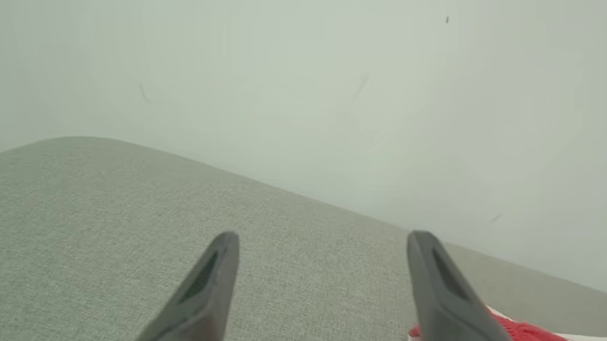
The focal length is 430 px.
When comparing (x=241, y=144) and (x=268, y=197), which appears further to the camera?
(x=241, y=144)

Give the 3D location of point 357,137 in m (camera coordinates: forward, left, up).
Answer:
(0.675, -0.086, 0.050)

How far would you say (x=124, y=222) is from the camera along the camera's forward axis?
1.209 ft

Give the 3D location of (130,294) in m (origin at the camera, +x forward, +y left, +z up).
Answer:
(0.288, 0.120, -0.086)

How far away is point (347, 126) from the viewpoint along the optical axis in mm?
673

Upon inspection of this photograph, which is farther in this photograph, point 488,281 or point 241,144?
point 241,144

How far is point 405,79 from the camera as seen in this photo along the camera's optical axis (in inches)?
25.15

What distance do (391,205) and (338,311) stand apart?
1.323 feet

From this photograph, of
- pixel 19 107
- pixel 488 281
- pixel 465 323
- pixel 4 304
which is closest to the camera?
pixel 465 323

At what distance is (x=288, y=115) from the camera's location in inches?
26.86

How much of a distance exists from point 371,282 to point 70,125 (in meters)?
0.620

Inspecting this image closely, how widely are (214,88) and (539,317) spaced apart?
1.790 feet

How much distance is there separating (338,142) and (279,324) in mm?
428

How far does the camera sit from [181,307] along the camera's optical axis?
0.260ft

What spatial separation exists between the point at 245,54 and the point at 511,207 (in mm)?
477

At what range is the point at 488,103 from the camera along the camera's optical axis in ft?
2.057

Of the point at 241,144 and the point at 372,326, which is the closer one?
the point at 372,326

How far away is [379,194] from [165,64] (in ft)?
1.284

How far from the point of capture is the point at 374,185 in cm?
69.3

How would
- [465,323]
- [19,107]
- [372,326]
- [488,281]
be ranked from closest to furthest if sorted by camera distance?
[465,323]
[372,326]
[488,281]
[19,107]

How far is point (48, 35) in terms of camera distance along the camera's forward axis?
706 millimetres

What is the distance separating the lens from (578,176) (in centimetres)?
63.0

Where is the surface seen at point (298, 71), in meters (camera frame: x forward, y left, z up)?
(0.662, 0.006, 0.145)
